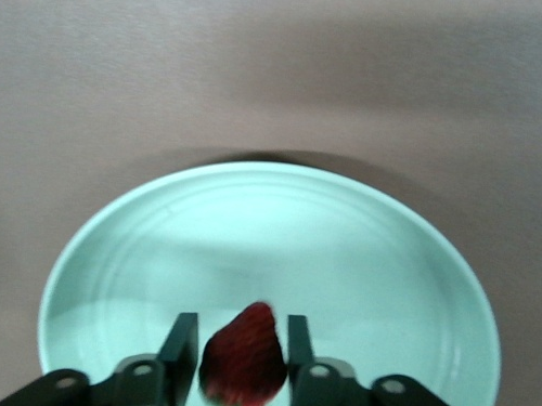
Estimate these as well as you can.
<question>The red strawberry at x=244, y=368 width? Give it in cm.</question>
<answer>2.9 cm</answer>
<question>What distance is the red strawberry at x=244, y=368 from the camera at? Give it in cm.</question>
<answer>13.2 cm</answer>
